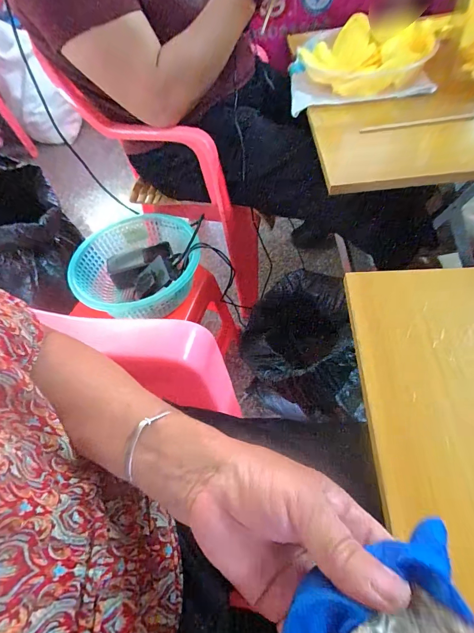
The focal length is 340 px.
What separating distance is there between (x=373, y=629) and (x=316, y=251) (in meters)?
1.012

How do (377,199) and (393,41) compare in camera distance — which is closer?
(393,41)

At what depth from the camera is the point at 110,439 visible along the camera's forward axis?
238 mm

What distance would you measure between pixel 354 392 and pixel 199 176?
528 millimetres

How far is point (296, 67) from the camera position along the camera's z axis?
0.644 metres

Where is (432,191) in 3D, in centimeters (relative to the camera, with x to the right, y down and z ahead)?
(41.0, -26.2, 70.9)

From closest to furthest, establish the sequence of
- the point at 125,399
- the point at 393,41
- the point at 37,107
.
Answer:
the point at 125,399, the point at 393,41, the point at 37,107

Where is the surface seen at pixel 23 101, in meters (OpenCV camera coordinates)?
(-1.032, -1.041, 1.638)

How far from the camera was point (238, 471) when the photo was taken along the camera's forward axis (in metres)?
0.193

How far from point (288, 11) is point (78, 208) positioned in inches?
41.37

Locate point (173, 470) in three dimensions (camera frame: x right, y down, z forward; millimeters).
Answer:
(-40, 98, 214)

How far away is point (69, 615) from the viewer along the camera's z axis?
203 millimetres

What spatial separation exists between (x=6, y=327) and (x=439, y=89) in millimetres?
690

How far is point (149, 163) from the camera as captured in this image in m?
0.726

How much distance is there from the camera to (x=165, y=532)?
283 mm

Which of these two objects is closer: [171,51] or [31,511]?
[31,511]

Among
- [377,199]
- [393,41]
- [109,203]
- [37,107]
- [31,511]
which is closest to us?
[31,511]

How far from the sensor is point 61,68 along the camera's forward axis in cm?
59.6

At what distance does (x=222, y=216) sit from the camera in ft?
2.543

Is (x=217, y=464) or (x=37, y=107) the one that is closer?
(x=217, y=464)

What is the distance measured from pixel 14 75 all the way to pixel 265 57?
1407 mm

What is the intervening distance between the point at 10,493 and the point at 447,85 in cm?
74.9

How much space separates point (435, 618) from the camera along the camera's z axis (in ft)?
0.468
